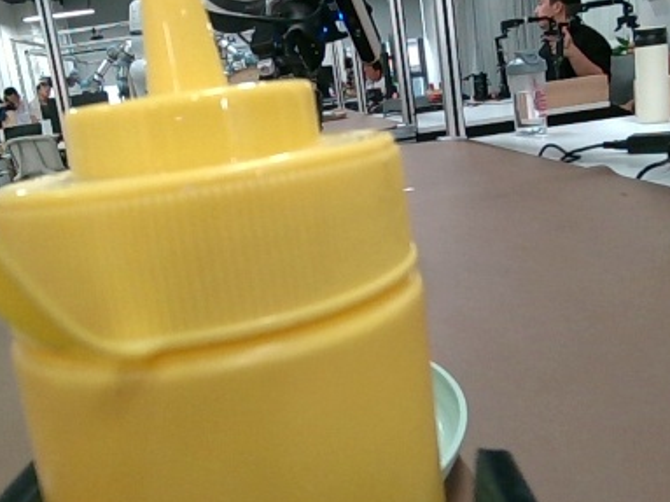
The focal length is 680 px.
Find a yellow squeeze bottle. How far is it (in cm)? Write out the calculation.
Location: (221, 373)
Opposite edges: (28, 306), (413, 243)
Apparent size = √((413 - 28)² + (306 - 243)²) = 390 px
Real size ≈ 5.8 cm
Distance = focal length × real size / apparent size = 680 × 5.8 / 390 = 10.1 cm
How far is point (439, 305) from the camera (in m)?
0.518
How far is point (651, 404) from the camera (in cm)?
33.1
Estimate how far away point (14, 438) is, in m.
0.391
